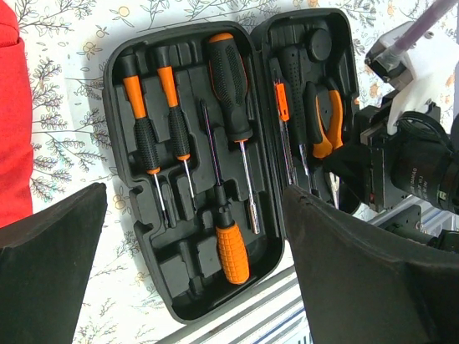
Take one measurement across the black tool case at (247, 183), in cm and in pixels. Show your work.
Physical size ≈ 25.3 cm
Edges: (219, 22), (264, 277)
Size in pixels = √((264 − 219)² + (277 − 22)²) = 259 px
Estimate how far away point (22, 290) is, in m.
0.08
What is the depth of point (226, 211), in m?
0.30
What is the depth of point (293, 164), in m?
0.35
